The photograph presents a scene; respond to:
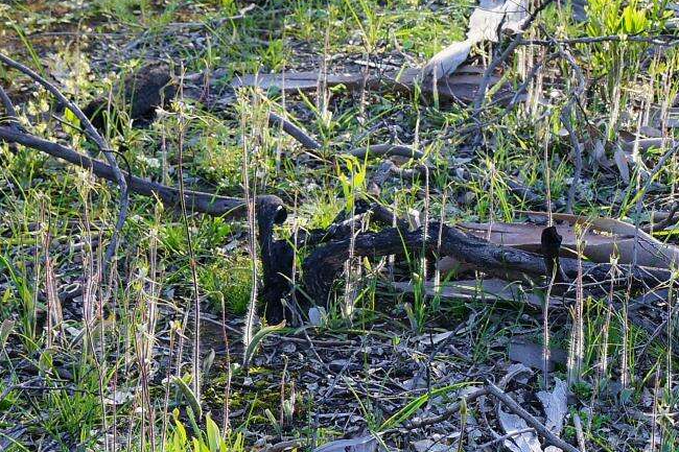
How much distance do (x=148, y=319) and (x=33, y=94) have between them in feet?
6.41

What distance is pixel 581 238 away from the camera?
3.56 meters

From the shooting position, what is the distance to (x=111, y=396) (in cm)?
356

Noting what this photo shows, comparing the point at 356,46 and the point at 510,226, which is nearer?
the point at 510,226

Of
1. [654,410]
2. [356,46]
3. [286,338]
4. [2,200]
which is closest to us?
[654,410]

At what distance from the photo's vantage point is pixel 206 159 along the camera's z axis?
470cm

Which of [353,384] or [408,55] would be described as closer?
[353,384]

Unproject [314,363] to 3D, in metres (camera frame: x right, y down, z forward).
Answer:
(-0.07, 0.40, 3.71)

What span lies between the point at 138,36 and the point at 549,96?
1.93 m

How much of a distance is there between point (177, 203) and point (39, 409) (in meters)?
0.95

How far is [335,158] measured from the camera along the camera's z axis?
15.1 ft

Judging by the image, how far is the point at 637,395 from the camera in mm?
3480

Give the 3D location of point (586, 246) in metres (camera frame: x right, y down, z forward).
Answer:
(0.76, 0.06, 3.84)

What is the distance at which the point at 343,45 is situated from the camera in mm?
5565

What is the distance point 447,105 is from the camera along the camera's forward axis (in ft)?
16.5

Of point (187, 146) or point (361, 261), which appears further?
point (187, 146)

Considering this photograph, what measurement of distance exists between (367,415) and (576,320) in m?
0.63

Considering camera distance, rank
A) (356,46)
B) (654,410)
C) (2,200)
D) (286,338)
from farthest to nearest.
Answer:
1. (356,46)
2. (2,200)
3. (286,338)
4. (654,410)

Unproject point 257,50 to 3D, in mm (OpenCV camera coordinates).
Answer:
(-350, -758, 5553)

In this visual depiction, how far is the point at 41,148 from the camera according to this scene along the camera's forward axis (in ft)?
13.6

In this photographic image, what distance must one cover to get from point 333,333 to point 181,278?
58 centimetres

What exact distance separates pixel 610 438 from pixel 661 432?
0.45 ft

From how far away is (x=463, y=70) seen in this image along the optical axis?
520 centimetres
